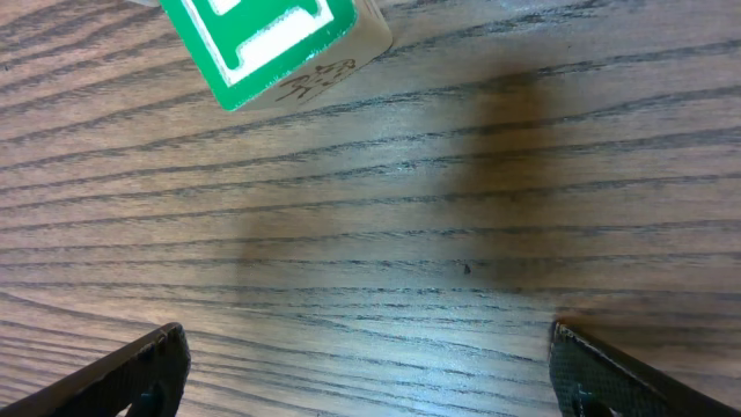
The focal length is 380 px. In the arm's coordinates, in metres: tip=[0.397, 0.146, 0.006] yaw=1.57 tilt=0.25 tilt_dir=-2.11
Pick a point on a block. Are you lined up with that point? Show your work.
Block: pixel (276, 48)
Spot straight below the gripper: (377, 312)
Error right in the picture: about -0.013 m
Error up in the picture: about 0.068 m
Picture right, in the arm's axes = (cos(yaw), sin(yaw)) = (cos(1.57), sin(1.57)) = (0.001, 1.000)
Picture up, in the arm's axes = (-sin(yaw), cos(yaw)) = (-1.000, 0.001)
Move = error right * picture right + error up * picture up = -0.013 * (0.001, 1.000) + 0.068 * (-1.000, 0.001) = (-0.068, -0.013) m
Target = tip + move = (0.397, 0.146) + (-0.068, -0.013) = (0.329, 0.133) m
Distance to move = sqrt((-0.068)^2 + (-0.013)^2) = 0.069 m
Lined up (within 0.02 m)? 0.069 >= 0.02, so no
